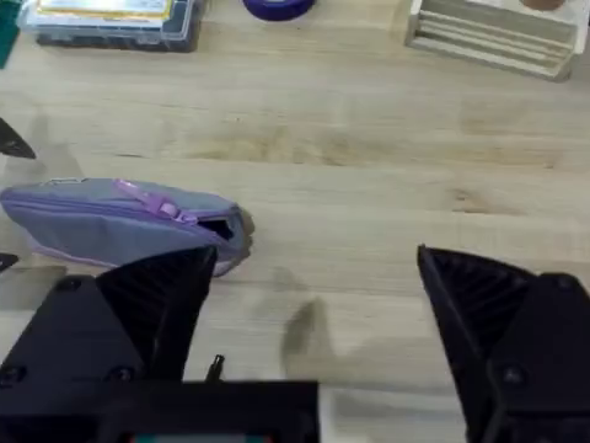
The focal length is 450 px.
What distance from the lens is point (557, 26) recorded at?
0.46 m

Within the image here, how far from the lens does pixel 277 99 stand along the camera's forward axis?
51.5 cm

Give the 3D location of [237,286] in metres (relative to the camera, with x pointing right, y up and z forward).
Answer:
(-0.057, -0.065, 0.458)

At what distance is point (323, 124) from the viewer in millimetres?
502

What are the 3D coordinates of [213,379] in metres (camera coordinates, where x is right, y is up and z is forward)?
(-0.077, -0.149, 0.431)

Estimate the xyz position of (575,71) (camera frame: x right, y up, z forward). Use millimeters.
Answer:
(322, 171, 500)

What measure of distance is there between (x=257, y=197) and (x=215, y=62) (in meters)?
0.18

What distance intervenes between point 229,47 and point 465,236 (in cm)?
34.9

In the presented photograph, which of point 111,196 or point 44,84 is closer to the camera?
point 111,196

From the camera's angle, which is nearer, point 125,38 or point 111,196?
point 111,196

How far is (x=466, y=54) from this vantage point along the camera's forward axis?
1.660ft

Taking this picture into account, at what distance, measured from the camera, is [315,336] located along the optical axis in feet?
1.44

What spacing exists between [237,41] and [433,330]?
1.299ft

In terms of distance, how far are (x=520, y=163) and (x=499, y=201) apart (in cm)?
5.1

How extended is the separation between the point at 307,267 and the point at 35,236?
26.1 cm

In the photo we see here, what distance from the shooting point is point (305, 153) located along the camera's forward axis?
1.619 ft

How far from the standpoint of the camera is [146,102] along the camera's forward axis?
524mm

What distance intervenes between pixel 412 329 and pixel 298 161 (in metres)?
0.21

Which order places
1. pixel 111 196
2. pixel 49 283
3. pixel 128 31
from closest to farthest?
1. pixel 111 196
2. pixel 49 283
3. pixel 128 31

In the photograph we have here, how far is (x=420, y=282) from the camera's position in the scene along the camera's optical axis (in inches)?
17.53

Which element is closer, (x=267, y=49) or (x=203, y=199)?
(x=203, y=199)

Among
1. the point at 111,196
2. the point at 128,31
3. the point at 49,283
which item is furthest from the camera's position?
the point at 128,31

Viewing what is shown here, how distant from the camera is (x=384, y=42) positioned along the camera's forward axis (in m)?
0.53
